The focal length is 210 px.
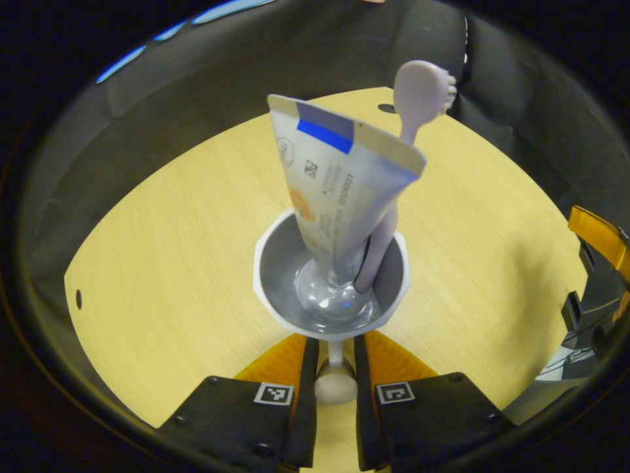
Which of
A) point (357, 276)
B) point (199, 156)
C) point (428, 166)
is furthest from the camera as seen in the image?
point (199, 156)

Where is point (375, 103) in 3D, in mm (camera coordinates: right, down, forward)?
(142, -382, 413)

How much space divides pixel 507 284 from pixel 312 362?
28.6cm

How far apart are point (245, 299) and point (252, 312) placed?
1.9 cm

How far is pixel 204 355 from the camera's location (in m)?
0.19

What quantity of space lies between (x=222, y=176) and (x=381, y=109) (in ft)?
1.28

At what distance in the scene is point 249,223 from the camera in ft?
0.90

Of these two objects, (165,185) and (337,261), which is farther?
(165,185)

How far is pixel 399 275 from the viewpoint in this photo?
10.3 cm

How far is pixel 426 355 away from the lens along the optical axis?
0.17m

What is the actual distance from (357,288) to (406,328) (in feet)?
0.39

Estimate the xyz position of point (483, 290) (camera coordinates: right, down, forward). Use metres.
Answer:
(0.217, 0.079, 0.198)

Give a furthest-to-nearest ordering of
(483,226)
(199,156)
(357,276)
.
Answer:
(199,156)
(483,226)
(357,276)

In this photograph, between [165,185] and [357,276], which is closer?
[357,276]

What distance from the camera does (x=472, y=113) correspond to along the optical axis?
1.542 ft

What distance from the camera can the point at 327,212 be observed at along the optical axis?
7.0 centimetres

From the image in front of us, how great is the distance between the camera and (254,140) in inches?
14.31

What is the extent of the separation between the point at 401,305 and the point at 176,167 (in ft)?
1.61

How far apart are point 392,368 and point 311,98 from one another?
607 mm

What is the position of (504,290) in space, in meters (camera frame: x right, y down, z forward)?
(0.256, 0.083, 0.190)

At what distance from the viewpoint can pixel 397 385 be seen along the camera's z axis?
60mm

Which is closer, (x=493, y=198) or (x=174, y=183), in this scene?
(x=493, y=198)

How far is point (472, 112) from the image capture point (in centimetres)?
46.2
